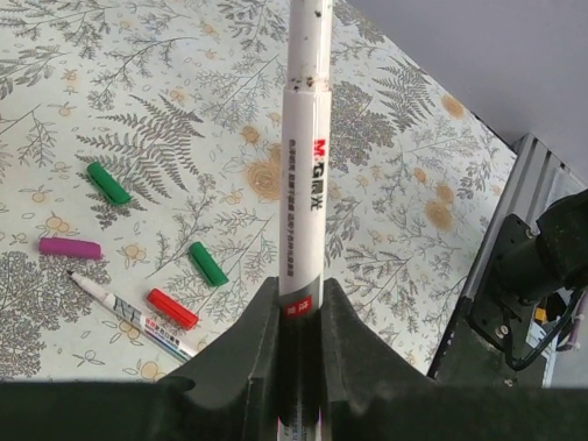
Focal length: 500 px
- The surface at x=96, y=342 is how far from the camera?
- approximately 35.4cm
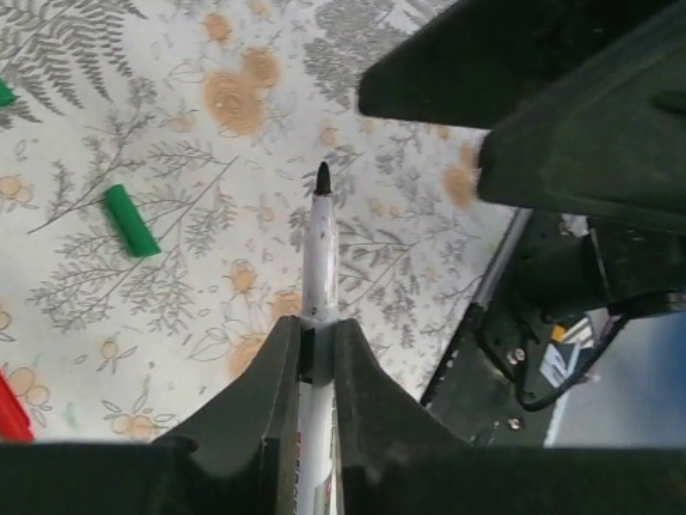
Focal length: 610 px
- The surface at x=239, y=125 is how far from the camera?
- approximately 39.2cm
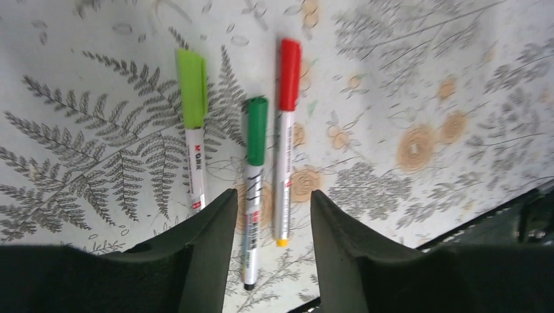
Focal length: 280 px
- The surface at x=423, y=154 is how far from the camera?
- approximately 24.2cm
